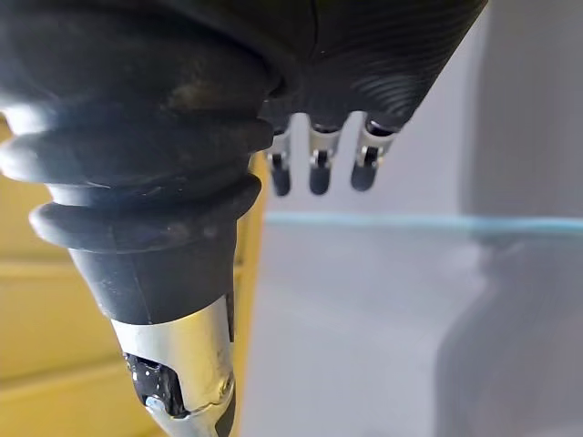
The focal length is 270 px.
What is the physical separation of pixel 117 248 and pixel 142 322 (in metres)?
0.02

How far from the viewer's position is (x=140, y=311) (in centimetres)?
6.7

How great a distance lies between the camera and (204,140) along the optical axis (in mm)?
56

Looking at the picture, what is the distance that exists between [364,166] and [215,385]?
0.429 feet

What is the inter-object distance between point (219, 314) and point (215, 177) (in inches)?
1.58

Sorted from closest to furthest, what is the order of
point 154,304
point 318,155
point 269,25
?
point 269,25 < point 154,304 < point 318,155

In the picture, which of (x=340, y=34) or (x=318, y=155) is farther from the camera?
(x=318, y=155)

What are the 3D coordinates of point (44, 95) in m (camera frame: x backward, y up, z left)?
(-0.036, 0.018, 0.032)

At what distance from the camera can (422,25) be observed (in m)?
0.06

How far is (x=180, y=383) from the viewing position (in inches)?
3.09

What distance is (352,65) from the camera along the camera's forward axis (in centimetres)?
6.9

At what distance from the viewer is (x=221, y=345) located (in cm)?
8.3

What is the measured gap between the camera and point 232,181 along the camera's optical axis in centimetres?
6.7

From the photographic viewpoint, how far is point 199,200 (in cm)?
6.2

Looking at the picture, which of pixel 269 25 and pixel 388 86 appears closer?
pixel 269 25

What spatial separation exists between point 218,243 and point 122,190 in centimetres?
2.4

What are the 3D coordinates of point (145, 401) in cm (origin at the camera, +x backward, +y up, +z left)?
(-8.0, -5.0, 4.1)

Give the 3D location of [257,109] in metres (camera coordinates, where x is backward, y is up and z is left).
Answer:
(-0.063, 0.027, 0.006)

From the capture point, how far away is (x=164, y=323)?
70 mm

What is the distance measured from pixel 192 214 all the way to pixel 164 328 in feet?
0.11

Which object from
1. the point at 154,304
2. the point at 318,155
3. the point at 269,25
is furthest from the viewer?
the point at 318,155

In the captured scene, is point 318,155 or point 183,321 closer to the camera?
point 183,321
